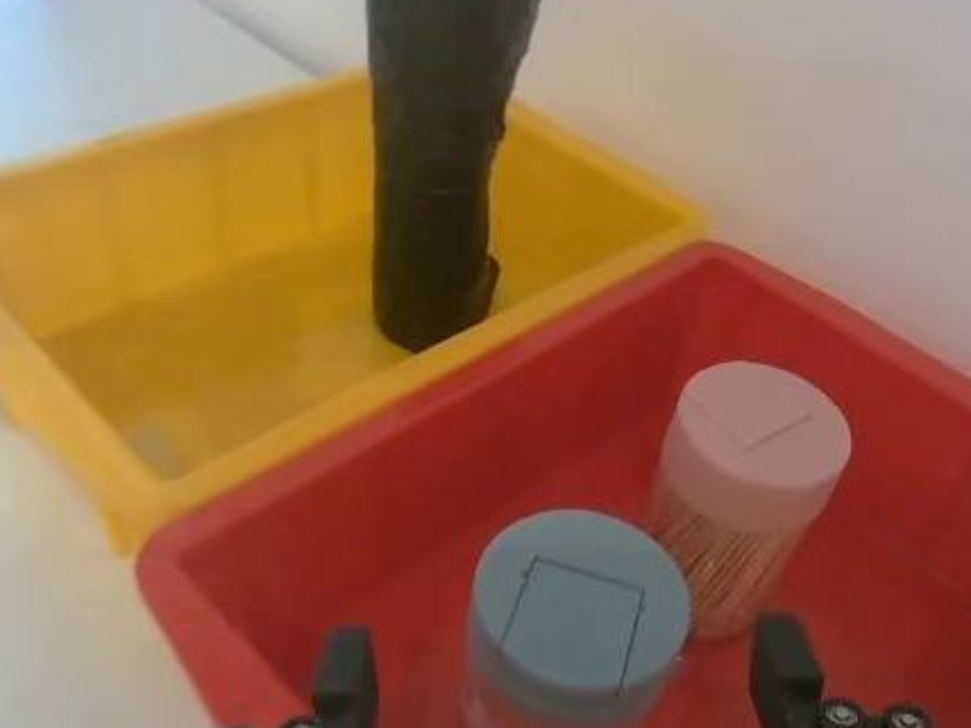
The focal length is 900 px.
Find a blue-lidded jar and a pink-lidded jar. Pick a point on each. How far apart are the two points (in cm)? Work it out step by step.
Blue-lidded jar: pixel (575, 661), depth: about 18.8 cm
Pink-lidded jar: pixel (749, 491), depth: about 23.5 cm
Difference across the image: about 6.0 cm
Depth difference = 23.5 - 18.8 = 4.7 cm
Distance = sqrt(difference across the image^2 + depth difference^2) = sqrt(6.0^2 + 4.7^2) = 7.6 cm
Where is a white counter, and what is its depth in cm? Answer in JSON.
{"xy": [5, 686], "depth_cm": 25.8}
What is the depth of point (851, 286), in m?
0.351
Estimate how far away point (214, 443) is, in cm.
32.9
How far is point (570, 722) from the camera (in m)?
0.193
